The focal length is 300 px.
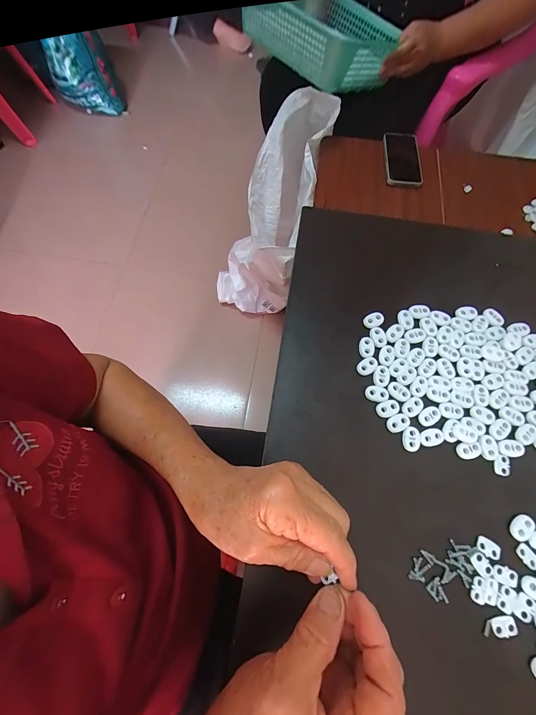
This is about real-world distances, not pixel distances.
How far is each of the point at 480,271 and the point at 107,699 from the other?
0.510 m

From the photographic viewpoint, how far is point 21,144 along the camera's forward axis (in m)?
1.640

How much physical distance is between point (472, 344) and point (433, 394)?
2.92 inches

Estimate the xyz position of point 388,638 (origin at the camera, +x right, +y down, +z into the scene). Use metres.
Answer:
(0.069, 0.161, 0.172)

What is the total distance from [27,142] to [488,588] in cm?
243.4

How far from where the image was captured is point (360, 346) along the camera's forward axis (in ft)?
1.022

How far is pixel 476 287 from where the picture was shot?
1.121 ft

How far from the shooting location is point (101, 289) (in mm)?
1552

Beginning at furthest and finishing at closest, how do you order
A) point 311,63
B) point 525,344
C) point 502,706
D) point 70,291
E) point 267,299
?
1. point 70,291
2. point 267,299
3. point 311,63
4. point 525,344
5. point 502,706

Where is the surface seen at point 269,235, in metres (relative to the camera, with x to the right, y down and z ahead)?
(0.003, -0.333, 0.816)

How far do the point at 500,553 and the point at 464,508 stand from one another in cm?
4.0

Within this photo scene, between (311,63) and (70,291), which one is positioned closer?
(311,63)

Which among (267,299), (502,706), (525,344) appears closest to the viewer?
(502,706)

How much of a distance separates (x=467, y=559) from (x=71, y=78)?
256.0 cm

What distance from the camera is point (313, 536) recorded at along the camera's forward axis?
180 mm

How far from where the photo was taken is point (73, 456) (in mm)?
225

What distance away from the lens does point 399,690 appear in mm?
157

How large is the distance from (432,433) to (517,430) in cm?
8.2

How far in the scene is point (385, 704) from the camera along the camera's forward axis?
15.2 cm

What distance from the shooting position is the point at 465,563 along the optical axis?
9.83 inches

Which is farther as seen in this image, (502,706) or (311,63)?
(311,63)

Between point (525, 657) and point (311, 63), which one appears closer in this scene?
point (525, 657)

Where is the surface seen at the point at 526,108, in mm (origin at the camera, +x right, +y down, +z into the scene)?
(727, -699, 842)
